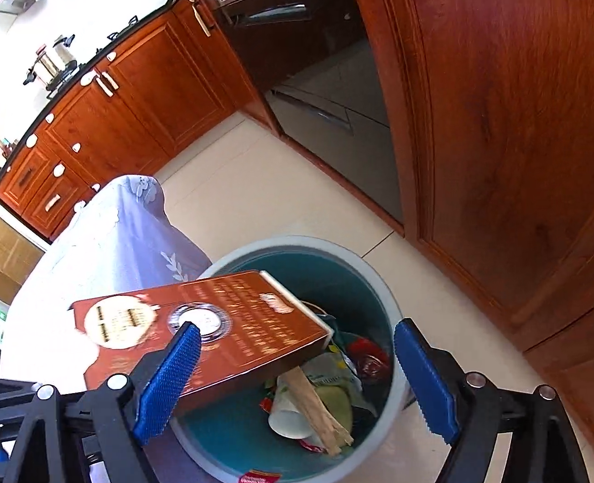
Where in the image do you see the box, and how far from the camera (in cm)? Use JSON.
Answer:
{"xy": [234, 335], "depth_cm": 17.3}

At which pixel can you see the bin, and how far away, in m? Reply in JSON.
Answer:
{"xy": [393, 394], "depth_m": 0.158}

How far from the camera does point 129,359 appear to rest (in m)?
0.128

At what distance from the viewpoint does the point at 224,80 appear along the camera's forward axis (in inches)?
41.32

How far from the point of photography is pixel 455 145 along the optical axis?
0.275 m

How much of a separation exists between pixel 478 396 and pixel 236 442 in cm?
26.7

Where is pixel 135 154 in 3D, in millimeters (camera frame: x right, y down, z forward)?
(-782, -424, 1151)

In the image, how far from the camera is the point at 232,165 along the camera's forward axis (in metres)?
1.155

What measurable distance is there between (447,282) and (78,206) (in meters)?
1.580

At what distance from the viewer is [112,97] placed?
0.919 m

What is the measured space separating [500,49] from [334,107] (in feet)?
1.214

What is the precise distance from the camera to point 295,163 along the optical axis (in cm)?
99.5

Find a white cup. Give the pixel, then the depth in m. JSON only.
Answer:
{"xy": [289, 417], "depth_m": 0.260}

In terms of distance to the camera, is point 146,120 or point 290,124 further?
point 146,120

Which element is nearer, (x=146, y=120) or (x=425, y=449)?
(x=425, y=449)

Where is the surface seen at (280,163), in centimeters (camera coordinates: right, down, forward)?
(-6.1, -29.3, 102.9)

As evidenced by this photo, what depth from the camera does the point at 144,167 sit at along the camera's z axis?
121.6 centimetres

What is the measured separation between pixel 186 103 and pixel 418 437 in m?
1.485

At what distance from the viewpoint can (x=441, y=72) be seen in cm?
21.4
